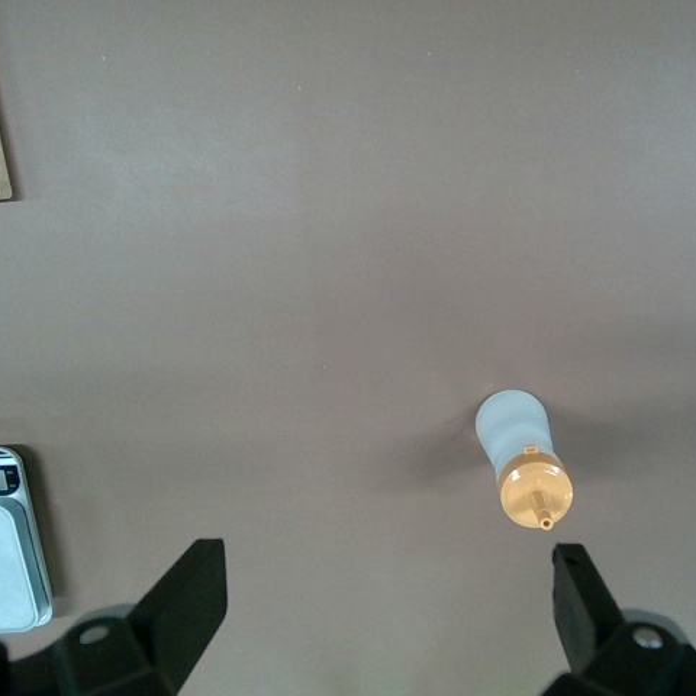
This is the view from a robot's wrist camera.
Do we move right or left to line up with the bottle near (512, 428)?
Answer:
The answer is right.
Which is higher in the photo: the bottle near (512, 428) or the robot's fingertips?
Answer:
The bottle near (512, 428) is higher in the photo.
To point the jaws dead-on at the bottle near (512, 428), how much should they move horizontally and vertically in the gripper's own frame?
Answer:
It's 8.3 cm right and 4.3 cm down in the gripper's frame.
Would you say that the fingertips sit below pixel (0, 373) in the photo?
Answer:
Yes.
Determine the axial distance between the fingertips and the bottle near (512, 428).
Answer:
31.0 cm or so.
